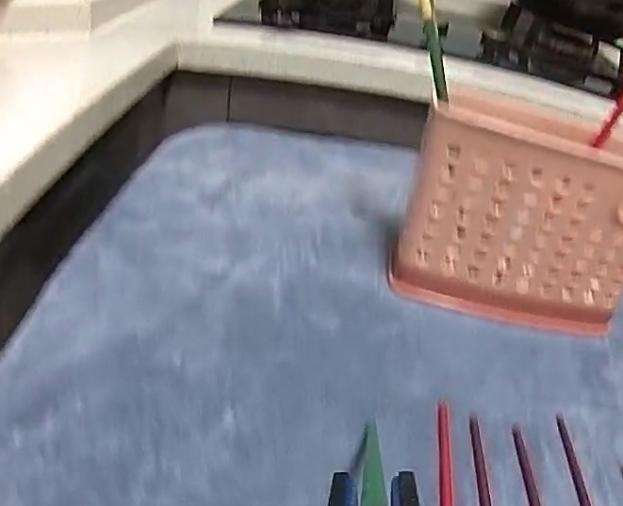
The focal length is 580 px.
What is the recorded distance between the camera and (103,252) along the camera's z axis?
421 mm

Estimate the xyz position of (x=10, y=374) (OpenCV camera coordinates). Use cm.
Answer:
(-18.6, 6.7, 31.6)

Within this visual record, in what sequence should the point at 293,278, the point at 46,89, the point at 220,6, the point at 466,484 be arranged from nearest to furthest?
1. the point at 466,484
2. the point at 293,278
3. the point at 46,89
4. the point at 220,6

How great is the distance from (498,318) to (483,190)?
0.103 m

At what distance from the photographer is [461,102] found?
0.395m

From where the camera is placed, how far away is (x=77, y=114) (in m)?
0.499

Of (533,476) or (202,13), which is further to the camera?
(202,13)

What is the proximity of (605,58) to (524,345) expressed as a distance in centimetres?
82.7

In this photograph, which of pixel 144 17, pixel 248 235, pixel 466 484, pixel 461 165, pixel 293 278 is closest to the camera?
pixel 466 484

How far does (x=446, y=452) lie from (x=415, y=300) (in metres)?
0.138

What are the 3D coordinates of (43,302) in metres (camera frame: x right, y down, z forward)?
(-0.186, 0.029, 0.371)

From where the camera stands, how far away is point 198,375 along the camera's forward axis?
0.334 metres

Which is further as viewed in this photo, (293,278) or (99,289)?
(293,278)

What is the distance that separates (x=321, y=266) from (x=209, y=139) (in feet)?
0.785

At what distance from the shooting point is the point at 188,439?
0.295m

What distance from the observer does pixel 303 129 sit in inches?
31.66

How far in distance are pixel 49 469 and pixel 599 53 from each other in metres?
1.101

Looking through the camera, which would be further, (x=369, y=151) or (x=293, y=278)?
(x=369, y=151)

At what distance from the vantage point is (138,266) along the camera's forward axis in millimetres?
411

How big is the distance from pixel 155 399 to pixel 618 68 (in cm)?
99.0

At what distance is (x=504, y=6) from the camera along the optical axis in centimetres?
117.2

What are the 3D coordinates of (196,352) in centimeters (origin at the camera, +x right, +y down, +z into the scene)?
(-7.1, 6.0, 34.8)

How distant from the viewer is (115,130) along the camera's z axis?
62.0 centimetres
